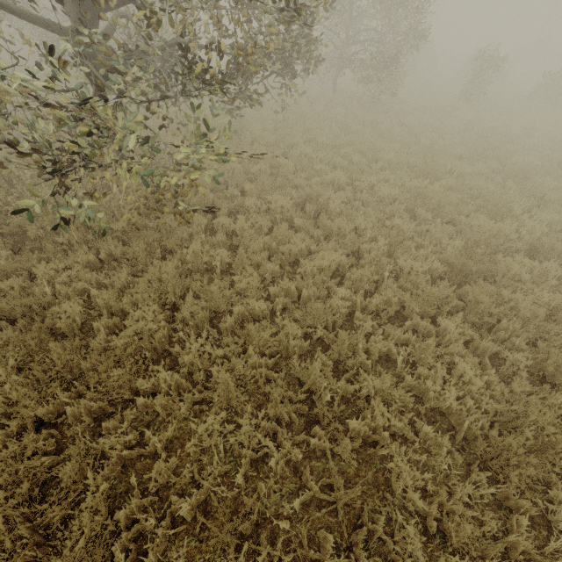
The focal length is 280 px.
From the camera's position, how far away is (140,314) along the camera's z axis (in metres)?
4.23

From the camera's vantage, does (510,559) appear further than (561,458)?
No

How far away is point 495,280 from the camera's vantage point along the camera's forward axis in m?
5.98

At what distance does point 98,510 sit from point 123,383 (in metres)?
1.28

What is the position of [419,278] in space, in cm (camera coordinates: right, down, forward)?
(264, -4, 536)

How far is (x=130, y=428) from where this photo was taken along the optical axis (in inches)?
134

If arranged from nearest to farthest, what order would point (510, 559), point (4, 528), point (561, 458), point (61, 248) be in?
1. point (4, 528)
2. point (510, 559)
3. point (561, 458)
4. point (61, 248)

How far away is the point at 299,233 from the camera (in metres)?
6.95

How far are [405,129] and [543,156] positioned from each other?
5.23m

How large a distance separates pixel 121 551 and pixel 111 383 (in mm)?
1626

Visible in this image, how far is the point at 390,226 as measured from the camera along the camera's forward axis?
21.2 feet

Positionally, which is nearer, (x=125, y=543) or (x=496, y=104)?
(x=125, y=543)

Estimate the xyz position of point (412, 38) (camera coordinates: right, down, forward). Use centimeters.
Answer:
(684, -1264, 1463)

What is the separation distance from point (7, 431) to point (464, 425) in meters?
5.43

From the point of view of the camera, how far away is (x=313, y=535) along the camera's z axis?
2883 mm

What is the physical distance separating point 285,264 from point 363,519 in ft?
13.8

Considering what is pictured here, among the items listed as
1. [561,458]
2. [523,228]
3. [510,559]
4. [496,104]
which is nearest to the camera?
[510,559]

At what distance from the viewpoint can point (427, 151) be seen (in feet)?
34.3

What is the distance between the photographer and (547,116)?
16.2 metres

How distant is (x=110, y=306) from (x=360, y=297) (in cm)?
427

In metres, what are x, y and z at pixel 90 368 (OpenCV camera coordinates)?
(-2.62, 1.21, 3.88)

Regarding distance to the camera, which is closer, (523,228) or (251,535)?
(251,535)

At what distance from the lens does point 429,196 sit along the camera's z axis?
23.4ft
